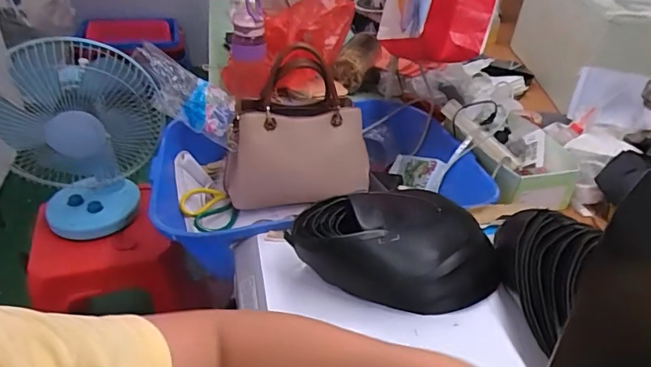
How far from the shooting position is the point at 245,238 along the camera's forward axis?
737 mm

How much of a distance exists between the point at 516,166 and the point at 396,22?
0.41 m

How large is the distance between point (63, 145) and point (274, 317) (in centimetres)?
73.8

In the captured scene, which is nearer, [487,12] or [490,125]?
[487,12]

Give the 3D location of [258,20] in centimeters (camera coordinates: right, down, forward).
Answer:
(-14.5, -35.1, 103.5)

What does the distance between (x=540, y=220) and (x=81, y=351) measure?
57.0cm

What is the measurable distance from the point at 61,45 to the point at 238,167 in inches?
14.91

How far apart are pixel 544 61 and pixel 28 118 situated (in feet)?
4.85

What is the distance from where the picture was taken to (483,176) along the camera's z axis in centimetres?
94.3

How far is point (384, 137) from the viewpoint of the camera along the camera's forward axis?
3.687 feet

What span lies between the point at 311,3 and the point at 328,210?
634 mm

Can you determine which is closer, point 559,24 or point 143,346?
point 143,346

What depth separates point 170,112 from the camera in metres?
1.05

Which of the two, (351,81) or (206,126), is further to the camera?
(351,81)

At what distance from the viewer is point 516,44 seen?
1.75m

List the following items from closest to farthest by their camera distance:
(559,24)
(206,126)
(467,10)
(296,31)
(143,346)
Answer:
(143,346) → (467,10) → (206,126) → (296,31) → (559,24)

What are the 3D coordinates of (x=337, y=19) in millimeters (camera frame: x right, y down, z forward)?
(27, -384, 1130)

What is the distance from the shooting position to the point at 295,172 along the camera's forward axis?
37.22 inches

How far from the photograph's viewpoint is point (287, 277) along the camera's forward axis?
0.70 metres

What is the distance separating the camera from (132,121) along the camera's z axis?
1.02m

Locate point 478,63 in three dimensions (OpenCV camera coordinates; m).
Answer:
(0.478, -0.373, 1.503)

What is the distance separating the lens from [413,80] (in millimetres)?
1289

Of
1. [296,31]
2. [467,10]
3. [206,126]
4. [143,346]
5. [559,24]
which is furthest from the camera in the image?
[559,24]
